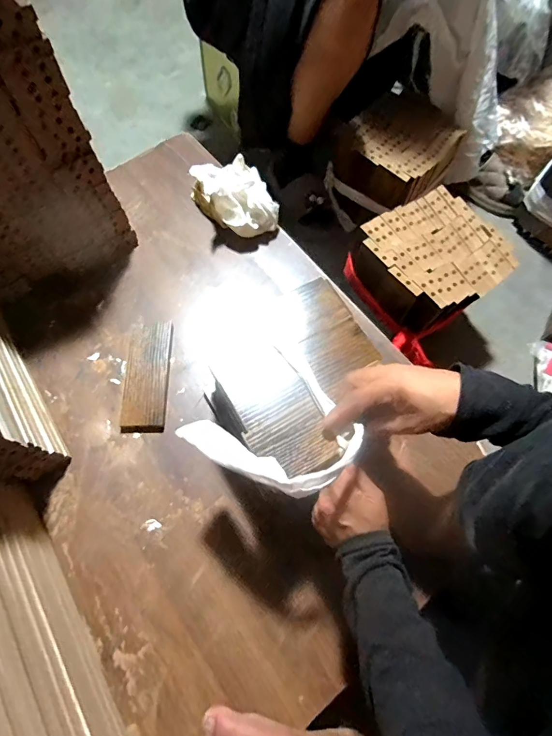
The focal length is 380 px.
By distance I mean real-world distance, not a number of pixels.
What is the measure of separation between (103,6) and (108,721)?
1698 millimetres

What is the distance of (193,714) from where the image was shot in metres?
0.447

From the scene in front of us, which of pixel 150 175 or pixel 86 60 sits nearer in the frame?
pixel 150 175

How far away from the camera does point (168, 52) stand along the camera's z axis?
1.222m

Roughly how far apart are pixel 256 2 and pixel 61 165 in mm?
385

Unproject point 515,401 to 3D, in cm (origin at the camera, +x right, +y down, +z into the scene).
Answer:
(21.3, 2.9, 34.0)

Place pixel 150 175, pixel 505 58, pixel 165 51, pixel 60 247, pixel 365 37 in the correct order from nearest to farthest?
pixel 365 37 < pixel 60 247 < pixel 150 175 < pixel 505 58 < pixel 165 51

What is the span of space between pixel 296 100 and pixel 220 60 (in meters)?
0.407

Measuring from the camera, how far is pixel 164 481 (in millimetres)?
554

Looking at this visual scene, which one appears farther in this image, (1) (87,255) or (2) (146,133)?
(2) (146,133)

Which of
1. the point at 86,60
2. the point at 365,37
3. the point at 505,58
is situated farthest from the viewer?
the point at 86,60

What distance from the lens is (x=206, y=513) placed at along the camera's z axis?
1.741 ft

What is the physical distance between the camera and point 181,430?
0.413 meters

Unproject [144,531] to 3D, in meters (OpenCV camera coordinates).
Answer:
(-0.180, 0.224, 0.525)

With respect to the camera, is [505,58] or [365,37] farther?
[505,58]

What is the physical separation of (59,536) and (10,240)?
43.9 cm

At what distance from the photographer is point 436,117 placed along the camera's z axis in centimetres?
80.1

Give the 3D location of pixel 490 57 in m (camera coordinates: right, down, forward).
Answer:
(0.403, -0.583, 0.719)

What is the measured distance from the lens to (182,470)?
564 mm

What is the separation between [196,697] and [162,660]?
2.23 inches

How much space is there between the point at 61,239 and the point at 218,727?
0.704 metres

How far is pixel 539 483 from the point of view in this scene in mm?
245

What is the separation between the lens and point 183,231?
0.734 meters
